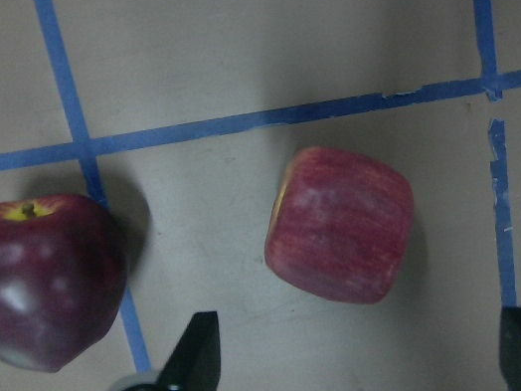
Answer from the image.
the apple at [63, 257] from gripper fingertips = 0.153m
